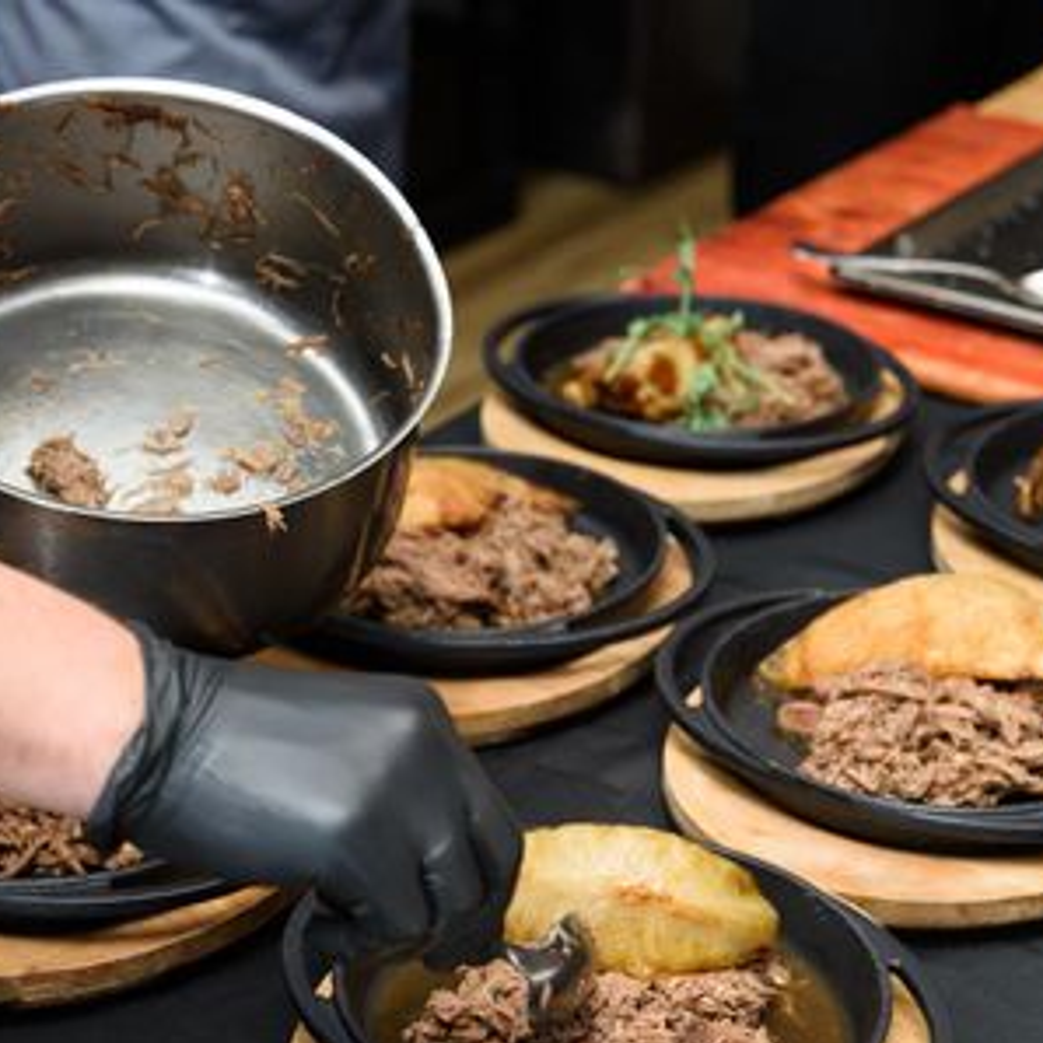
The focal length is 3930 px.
Question: Which is further off, the plate of food near column 649, row 1020 or the stainless steel utensil near column 145, row 344?
Answer: the stainless steel utensil

